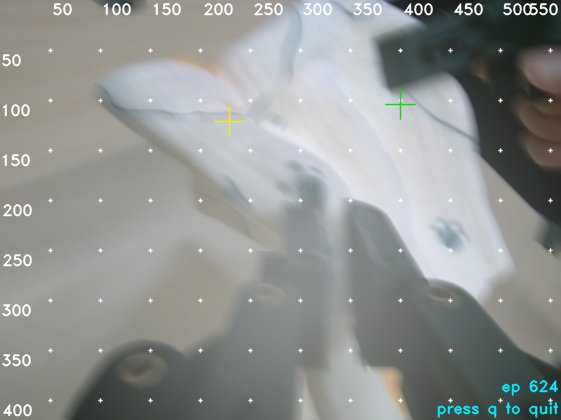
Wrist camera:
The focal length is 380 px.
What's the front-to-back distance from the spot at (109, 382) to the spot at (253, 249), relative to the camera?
20.3 centimetres.
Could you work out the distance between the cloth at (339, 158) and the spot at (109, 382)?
9.7 centimetres.
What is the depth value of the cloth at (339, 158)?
13.0 centimetres.
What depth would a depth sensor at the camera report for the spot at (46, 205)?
22.5 centimetres.
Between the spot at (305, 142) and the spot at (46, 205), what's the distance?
17.3 centimetres.
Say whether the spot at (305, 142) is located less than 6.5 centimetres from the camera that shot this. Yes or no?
No.
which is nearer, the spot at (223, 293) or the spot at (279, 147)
The spot at (279, 147).
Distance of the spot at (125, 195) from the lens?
24.5 centimetres.
